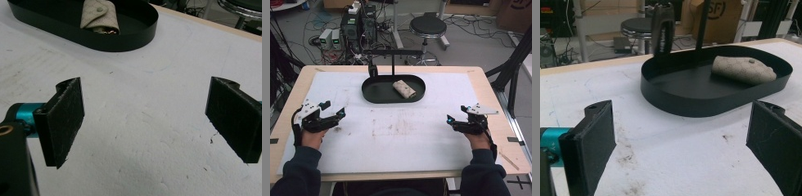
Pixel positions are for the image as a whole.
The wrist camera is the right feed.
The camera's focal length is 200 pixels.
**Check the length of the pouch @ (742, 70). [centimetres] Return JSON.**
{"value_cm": 10.5}

